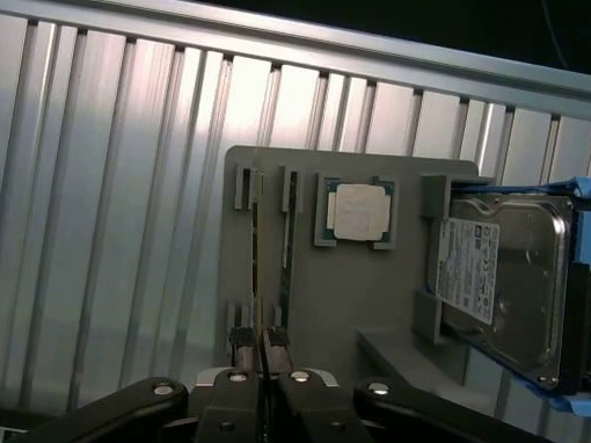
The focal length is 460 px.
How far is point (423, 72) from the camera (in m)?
0.38
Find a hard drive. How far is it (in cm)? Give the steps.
Pixel: (529, 313)
Edge pixels: (515, 371), (522, 194)
Size in pixels = √((522 − 515)² + (371 − 194)²) = 177 px
Physical size ≈ 10.1 cm
Depth = focal length × physical size ÷ size in pixels = 460 × 10.1 ÷ 177 = 26.2 cm
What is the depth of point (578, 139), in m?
0.38
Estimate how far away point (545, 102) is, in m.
0.38
